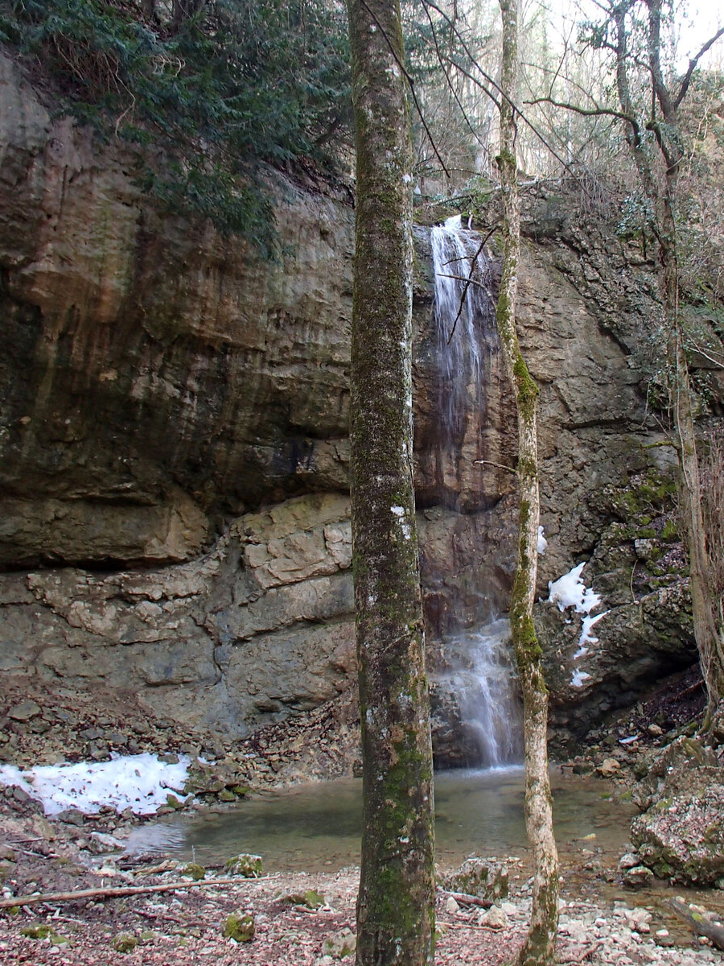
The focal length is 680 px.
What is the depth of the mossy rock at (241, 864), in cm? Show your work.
Opposite edges: (224, 865), (263, 867)
Real size ≈ 35.4 cm
Apparent size = √((263 - 224)² + (867 - 865)²) = 39 px
Distance = focal length · real size / apparent size = 680 · 35.4 / 39 = 617.2 cm
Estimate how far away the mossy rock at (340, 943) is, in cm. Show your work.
Opposite edges: (321, 945), (356, 945)
Real size ≈ 22.1 cm
Apparent size = 356 - 321 = 35 px
Distance = focal length · real size / apparent size = 680 · 22.1 / 35 = 429.4 cm
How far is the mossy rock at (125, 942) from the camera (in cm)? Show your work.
Opposite edges: (111, 942), (138, 942)
Real size ≈ 16.4 cm
Apparent size = 138 - 111 = 27 px
Distance = focal length · real size / apparent size = 680 · 16.4 / 27 = 413.0 cm
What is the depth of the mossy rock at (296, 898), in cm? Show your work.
Opposite edges: (278, 896), (325, 904)
Real size ≈ 36.5 cm
Apparent size = √((325 - 278)² + (904 - 896)²) = 48 px
Distance = focal length · real size / apparent size = 680 · 36.5 / 48 = 517.1 cm
